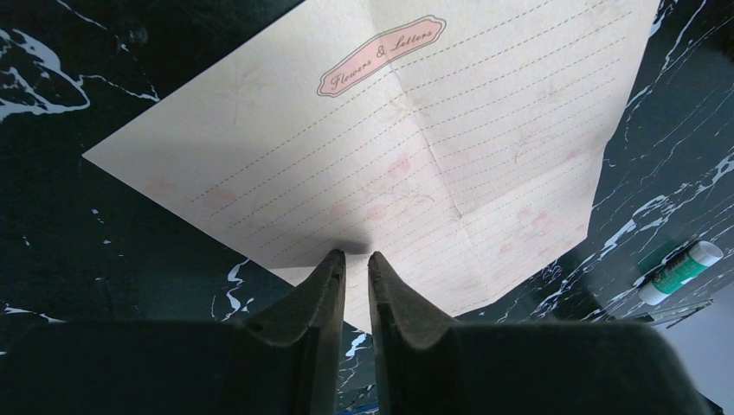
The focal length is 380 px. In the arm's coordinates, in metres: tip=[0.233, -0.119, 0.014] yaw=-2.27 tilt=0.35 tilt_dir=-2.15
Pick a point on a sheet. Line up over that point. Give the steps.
Sheet: pixel (395, 130)
Where the gripper would land: (353, 252)
Error right in the image ≈ 0.013 m
Error up in the image ≈ 0.057 m
Image right, in the arm's axes = (cos(yaw), sin(yaw)) = (cos(-2.27), sin(-2.27)) = (-0.644, -0.765)
Image up, in the arm's axes = (-sin(yaw), cos(yaw)) = (0.765, -0.644)
Move = error right · image right + error up · image up = 0.013 · (-0.644, -0.765) + 0.057 · (0.765, -0.644) = (0.035, -0.047) m
Target = tip + move = (0.233, -0.119) + (0.035, -0.047) = (0.268, -0.166) m
Length of the move = √(0.035² + (-0.047)²) = 0.059 m
Lined up before the move (within 0.02 m)? 0.059 ≥ 0.02, so no
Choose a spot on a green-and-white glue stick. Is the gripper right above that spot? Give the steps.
Green-and-white glue stick: pixel (699, 257)
Where the gripper would land: (353, 252)
Error right in the image ≈ 0.319 m
Error up in the image ≈ -0.147 m
Image right, in the arm's axes = (cos(yaw), sin(yaw)) = (cos(-2.27), sin(-2.27)) = (-0.644, -0.765)
Image up, in the arm's axes = (-sin(yaw), cos(yaw)) = (0.765, -0.644)
Move = error right · image right + error up · image up = 0.319 · (-0.644, -0.765) + (-0.147) · (0.765, -0.644) = (-0.318, -0.149) m
Target = tip + move = (0.233, -0.119) + (-0.318, -0.149) = (-0.085, -0.268) m
Length of the move = √((-0.318)² + (-0.149)²) = 0.351 m
Lined up (within 0.02 m)? 0.351 ≥ 0.02, so no
